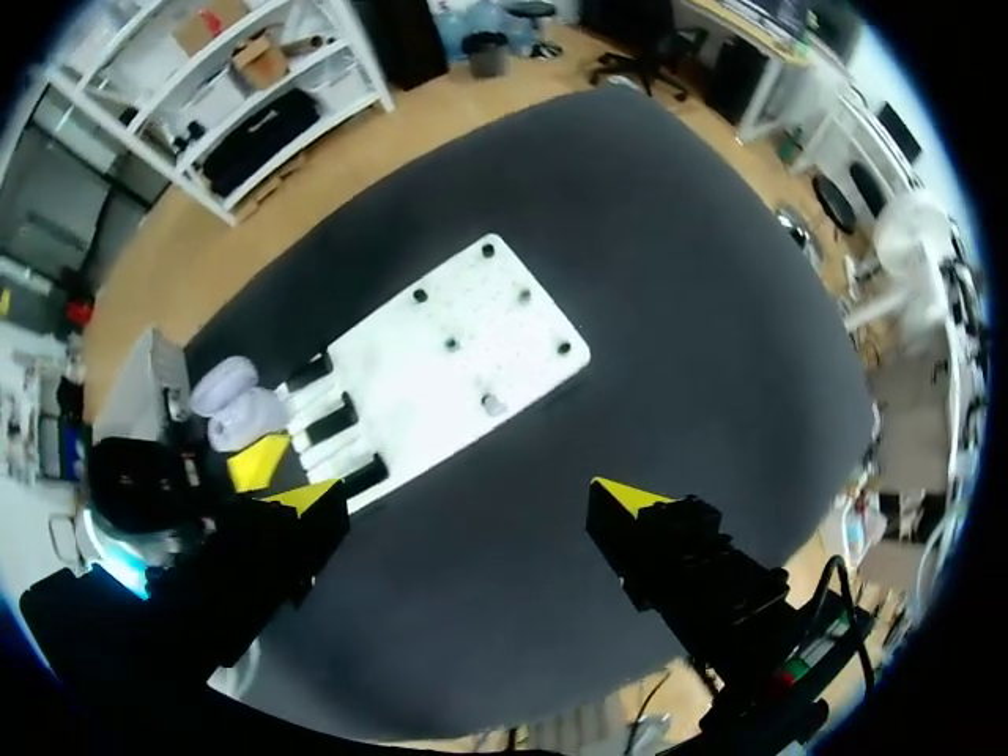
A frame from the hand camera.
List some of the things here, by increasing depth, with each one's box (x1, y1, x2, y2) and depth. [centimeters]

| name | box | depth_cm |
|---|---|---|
| yellow block | [227, 433, 290, 493] | 15.0 |
| white board | [277, 235, 591, 513] | 30.2 |
| black bag | [202, 88, 320, 197] | 116.4 |
| white metal shelf | [222, 91, 380, 211] | 128.7 |

